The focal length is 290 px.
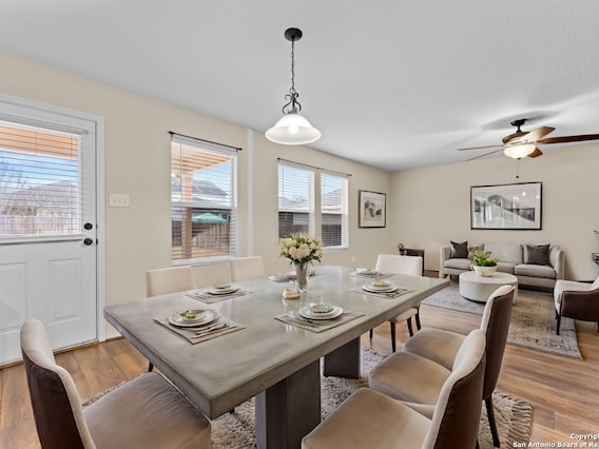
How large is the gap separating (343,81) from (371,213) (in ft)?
13.4

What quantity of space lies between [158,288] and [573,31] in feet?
11.2

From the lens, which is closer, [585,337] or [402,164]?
[585,337]

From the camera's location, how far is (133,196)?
2886mm

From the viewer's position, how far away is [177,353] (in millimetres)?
1001

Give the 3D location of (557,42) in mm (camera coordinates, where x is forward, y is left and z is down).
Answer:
(2184, -1875, -1327)

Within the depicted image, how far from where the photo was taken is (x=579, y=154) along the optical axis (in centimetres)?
511

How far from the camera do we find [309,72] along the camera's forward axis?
8.34 ft

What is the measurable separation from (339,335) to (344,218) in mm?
4651

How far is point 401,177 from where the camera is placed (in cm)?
711

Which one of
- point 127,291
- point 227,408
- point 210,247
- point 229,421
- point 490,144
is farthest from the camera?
point 490,144

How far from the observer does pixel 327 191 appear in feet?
17.7

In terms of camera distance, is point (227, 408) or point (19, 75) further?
point (19, 75)

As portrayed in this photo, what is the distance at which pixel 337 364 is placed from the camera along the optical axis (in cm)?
218

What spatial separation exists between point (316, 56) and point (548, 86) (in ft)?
7.60

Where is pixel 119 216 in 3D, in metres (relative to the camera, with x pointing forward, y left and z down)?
(2.80, 1.79, -0.08)

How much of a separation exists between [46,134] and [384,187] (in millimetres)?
6258

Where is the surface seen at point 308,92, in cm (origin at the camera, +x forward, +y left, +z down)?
(292, -9, -134)

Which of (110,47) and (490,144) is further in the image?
(490,144)

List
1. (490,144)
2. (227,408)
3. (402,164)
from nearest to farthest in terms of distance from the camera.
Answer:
(227,408) < (490,144) < (402,164)

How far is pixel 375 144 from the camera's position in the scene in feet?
16.0

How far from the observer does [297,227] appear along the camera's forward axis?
15.7ft

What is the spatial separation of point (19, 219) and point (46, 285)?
59cm
